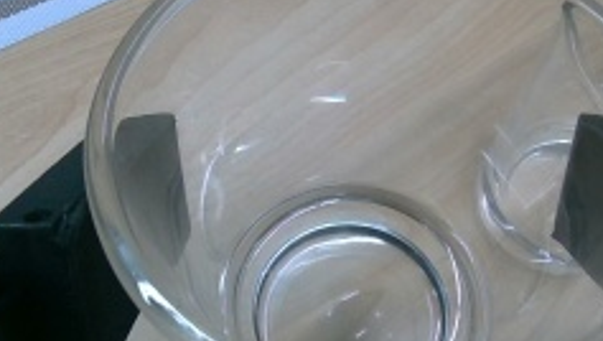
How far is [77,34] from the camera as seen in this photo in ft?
0.76

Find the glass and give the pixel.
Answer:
(362, 288)

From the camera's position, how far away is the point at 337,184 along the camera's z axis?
164 mm

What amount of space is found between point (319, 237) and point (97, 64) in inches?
4.69

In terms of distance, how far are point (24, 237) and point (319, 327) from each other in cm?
10.9

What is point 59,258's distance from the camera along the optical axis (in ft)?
0.24

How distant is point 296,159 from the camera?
156 mm

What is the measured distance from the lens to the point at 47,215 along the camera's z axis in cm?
7.5

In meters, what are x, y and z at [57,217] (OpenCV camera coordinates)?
(-0.031, 0.006, 0.073)

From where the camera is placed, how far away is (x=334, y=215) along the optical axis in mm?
167

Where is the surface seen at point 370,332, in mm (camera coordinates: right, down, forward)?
(21, 48, 164)

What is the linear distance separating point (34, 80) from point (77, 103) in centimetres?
2.1

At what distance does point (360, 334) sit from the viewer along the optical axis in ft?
0.54

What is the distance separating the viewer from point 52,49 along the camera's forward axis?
226 millimetres
